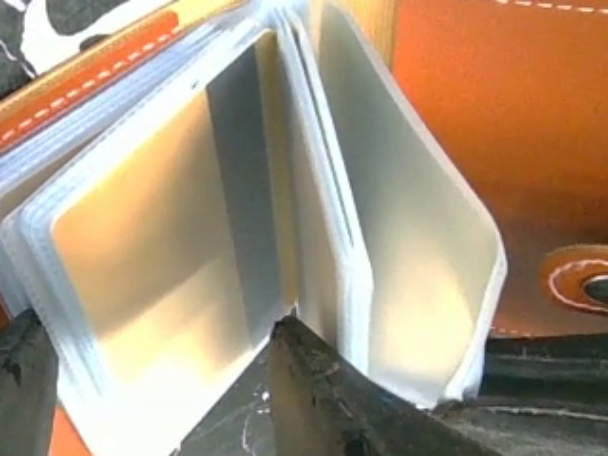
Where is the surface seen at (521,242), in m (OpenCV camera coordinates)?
(0.042, 0.003, 0.172)

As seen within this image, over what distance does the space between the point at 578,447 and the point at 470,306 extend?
0.04m

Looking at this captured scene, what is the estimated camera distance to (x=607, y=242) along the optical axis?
170mm

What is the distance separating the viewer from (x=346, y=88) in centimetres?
14.4

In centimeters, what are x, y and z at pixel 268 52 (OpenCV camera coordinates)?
(-0.7, -3.1, 14.5)

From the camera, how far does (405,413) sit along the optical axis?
3.92 inches

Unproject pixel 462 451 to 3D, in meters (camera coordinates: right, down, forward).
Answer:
(0.016, 0.023, 0.088)

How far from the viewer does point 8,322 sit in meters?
0.13

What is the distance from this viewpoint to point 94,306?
0.14 meters

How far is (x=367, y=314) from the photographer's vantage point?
0.453ft

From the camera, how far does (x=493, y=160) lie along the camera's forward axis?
162 millimetres

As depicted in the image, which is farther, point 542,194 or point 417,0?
point 542,194

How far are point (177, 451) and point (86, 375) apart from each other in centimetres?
9.6

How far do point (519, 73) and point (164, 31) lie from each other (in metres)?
0.06

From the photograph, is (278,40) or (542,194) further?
(542,194)

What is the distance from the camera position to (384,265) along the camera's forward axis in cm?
14.0

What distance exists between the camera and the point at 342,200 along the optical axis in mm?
134

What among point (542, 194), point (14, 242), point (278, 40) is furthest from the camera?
point (542, 194)

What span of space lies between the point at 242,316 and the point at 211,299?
0.01 meters

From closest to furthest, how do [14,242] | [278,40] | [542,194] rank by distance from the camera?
[14,242]
[278,40]
[542,194]

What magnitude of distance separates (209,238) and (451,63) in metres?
0.05

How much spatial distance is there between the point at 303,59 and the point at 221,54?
0.045ft

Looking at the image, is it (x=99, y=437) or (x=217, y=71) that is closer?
(x=217, y=71)
